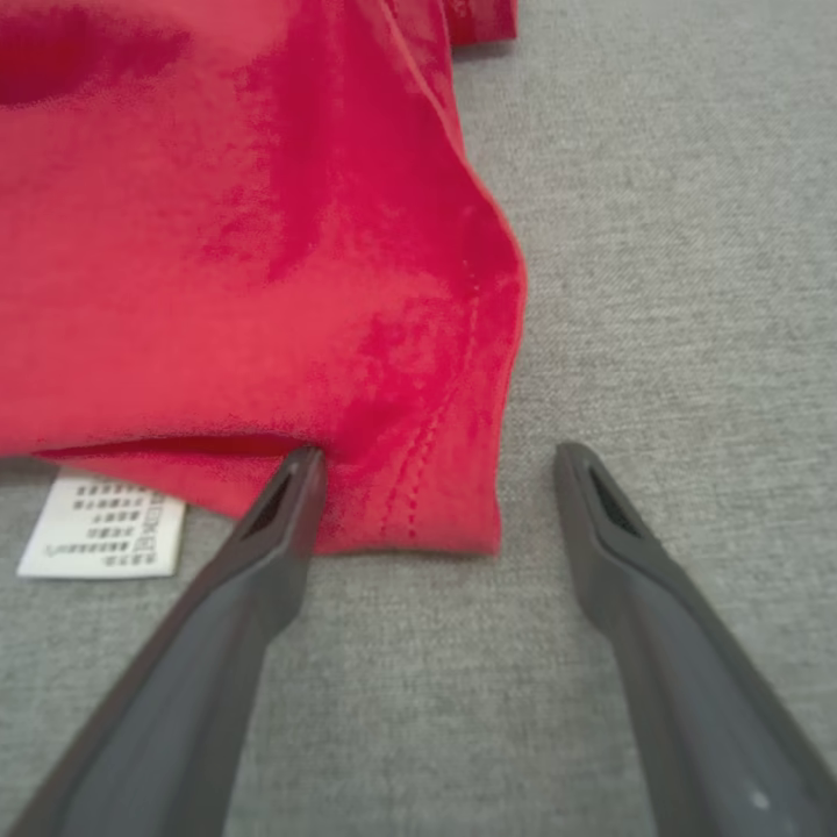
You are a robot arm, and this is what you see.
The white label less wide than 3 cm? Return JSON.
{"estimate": true}
